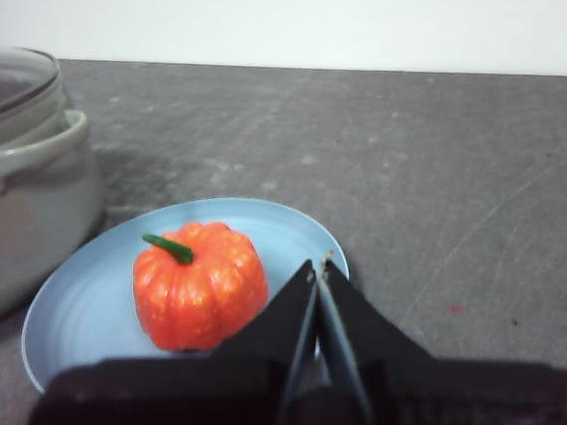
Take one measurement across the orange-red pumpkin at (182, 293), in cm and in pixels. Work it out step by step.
True span ≈ 7.5 cm
Edge pixels: (137, 315), (258, 258)
Apparent span = √((258 - 137)² + (315 - 258)²) = 134 px
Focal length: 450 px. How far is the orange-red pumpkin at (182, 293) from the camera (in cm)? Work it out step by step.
Depth = focal length · true span / apparent span = 450 · 7.5 / 134 = 25.2 cm
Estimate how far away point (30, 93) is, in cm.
28.3
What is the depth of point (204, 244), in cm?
27.4
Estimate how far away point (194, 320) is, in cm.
24.6
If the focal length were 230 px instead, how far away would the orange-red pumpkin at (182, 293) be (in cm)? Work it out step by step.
Depth = focal length · true span / apparent span = 230 · 7.5 / 134 = 12.9 cm
